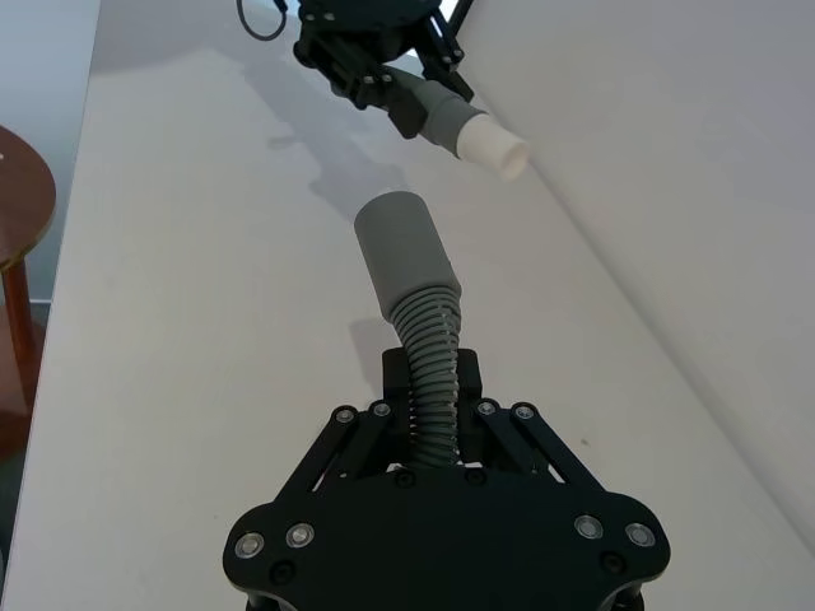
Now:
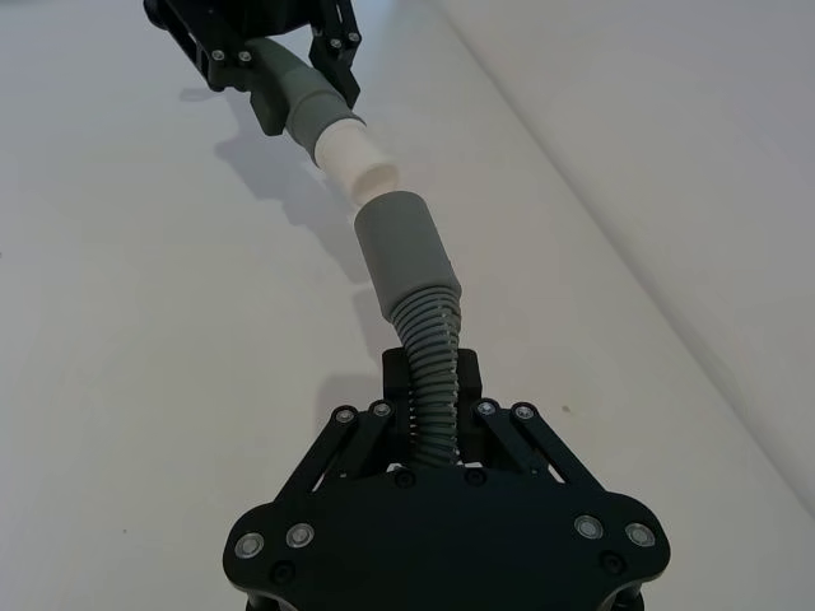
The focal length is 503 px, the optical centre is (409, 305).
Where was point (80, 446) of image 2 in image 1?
[179, 453]
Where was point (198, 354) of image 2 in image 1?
[272, 381]
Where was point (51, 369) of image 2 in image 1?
[154, 388]
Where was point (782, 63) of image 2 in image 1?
[780, 148]
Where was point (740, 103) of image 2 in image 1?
[744, 180]
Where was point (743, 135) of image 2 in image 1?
[747, 207]
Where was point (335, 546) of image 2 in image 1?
on the gripper
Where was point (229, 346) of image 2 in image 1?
[298, 376]
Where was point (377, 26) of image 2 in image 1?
hidden
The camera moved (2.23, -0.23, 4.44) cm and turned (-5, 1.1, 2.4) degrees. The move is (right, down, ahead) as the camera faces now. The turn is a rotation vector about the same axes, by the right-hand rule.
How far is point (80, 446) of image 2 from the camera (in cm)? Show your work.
Match in image 1: (179, 453)
Lens distortion: small
Without the rotation = (179, 453) rotated by (5, -1.1, -2.4) degrees = (178, 417)
Shift in x = 178 - 80 = 98 px
Pixels from centre = 178 - 409 = -231 px
Depth = (focal length · move right - pixels from centre · move ahead) / shift = (503 · 2.23 - (-231) · 4.44) / 98 = (1121.69 - (-1025.64)) / 98 = 2147.33 / 98 = 21.9 cm
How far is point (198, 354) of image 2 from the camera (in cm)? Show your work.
Match in image 1: (272, 381)
Lens distortion: small
Without the rotation = (272, 381) rotated by (5, -1.1, -2.4) degrees = (265, 343)
Shift in x = 265 - 198 = 67 px
Pixels from centre = 265 - 409 = -144 px
Depth = (focal length · move right - pixels from centre · move ahead) / shift = (503 · 2.23 - (-144) · 4.44) / 67 = (1121.69 - (-639.36)) / 67 = 1761.05 / 67 = 26.3 cm
